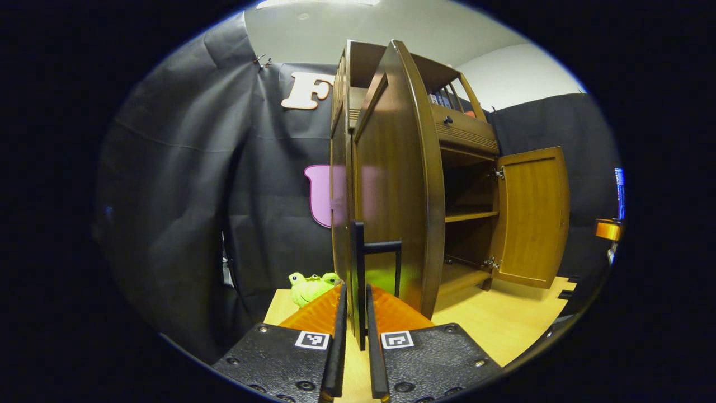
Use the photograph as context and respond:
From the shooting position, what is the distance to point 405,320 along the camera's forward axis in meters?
0.078

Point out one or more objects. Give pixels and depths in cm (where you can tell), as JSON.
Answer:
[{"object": "table", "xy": [503, 319]}, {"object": "cabinet", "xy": [464, 135], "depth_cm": 43.0}]

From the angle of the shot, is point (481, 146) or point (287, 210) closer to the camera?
point (481, 146)

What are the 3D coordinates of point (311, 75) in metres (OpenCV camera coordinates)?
(-0.236, -0.755, 0.676)

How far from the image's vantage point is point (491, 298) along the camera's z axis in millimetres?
441

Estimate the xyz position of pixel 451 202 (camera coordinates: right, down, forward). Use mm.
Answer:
(442, -4, 755)

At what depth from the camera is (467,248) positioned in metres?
0.657

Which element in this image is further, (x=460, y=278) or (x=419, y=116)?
(x=460, y=278)

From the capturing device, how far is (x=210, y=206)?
360 millimetres

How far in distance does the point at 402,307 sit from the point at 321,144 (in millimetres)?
721

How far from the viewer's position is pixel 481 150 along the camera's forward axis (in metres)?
0.451

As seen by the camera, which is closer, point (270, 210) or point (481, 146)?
point (481, 146)

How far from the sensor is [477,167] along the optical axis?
22.80 inches

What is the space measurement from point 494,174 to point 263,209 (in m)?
0.884

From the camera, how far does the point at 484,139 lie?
17.90 inches

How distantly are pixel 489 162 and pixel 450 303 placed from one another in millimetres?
605

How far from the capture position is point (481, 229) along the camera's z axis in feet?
1.908

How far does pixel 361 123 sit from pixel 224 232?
0.565m
